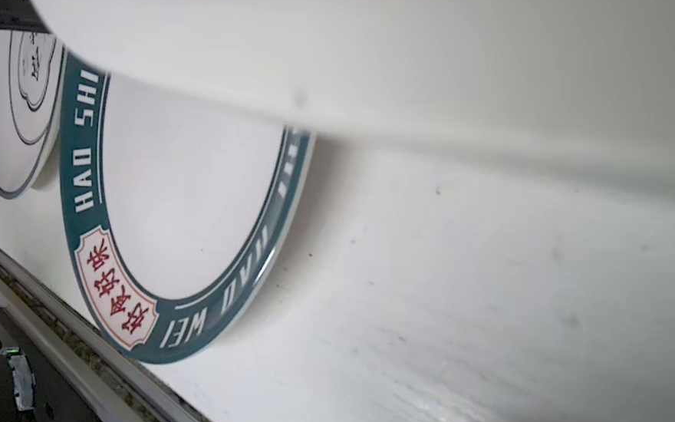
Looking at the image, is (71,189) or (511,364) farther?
(71,189)

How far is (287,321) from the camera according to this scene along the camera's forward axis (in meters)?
0.159

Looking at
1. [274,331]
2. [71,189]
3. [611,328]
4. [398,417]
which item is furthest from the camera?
[71,189]

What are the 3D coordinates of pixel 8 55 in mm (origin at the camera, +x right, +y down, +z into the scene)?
(-244, -108, 366)

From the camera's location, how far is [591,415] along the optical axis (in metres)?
0.105

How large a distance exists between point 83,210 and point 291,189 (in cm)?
14.8

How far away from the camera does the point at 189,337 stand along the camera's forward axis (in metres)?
0.169

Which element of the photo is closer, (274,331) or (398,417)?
(398,417)

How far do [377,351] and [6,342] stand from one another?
310 millimetres

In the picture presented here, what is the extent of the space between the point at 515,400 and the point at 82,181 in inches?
8.68

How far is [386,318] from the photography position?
136 mm

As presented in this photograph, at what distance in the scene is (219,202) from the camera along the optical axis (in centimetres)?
18.7

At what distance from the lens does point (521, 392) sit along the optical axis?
11.4 cm

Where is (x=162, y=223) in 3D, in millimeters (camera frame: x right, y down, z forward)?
(-73, 5, 209)

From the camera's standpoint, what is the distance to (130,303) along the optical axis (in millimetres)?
204

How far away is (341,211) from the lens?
148mm

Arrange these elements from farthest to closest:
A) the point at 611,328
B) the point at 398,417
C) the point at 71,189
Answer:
the point at 71,189, the point at 398,417, the point at 611,328

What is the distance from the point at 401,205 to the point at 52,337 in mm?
268

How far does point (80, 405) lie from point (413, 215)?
211mm

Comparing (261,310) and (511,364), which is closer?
(511,364)

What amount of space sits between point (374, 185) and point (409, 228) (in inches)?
0.59

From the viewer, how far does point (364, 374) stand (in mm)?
139

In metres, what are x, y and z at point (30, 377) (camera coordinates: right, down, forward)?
(-0.189, 0.095, 0.284)
